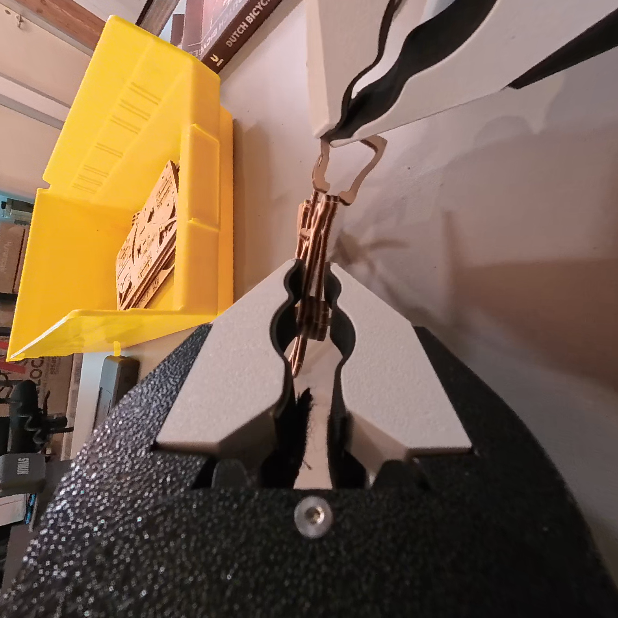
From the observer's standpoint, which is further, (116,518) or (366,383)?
(366,383)

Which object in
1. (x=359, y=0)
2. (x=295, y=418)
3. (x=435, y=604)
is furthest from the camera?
(x=295, y=418)

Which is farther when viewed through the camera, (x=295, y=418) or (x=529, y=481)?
(x=295, y=418)

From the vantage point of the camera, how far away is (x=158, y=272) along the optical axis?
1.077 ft

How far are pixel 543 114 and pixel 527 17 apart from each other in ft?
0.229

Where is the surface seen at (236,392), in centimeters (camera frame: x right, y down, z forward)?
(-1.7, 1.9, 7.5)

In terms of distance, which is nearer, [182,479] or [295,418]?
[182,479]

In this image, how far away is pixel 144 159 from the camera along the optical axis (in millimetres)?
334

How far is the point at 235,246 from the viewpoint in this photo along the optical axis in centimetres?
25.7

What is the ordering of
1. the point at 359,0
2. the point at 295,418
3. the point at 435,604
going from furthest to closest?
the point at 295,418 > the point at 359,0 > the point at 435,604

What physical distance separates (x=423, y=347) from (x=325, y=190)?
0.074m

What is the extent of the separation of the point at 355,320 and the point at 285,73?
0.776 feet

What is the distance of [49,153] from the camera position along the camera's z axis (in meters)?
3.364

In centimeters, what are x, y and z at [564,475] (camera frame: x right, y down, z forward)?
(8.3, 5.4, 10.5)

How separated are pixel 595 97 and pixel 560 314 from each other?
0.078 metres

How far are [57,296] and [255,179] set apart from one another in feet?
0.990

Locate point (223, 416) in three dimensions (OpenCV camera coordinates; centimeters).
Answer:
(-1.9, 2.3, 7.0)

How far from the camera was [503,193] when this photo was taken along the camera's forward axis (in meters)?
0.126

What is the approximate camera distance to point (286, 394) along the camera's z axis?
0.075 meters

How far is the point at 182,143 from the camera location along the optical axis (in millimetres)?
227

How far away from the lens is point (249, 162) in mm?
259

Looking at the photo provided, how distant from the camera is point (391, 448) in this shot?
66 mm

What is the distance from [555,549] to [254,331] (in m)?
0.076
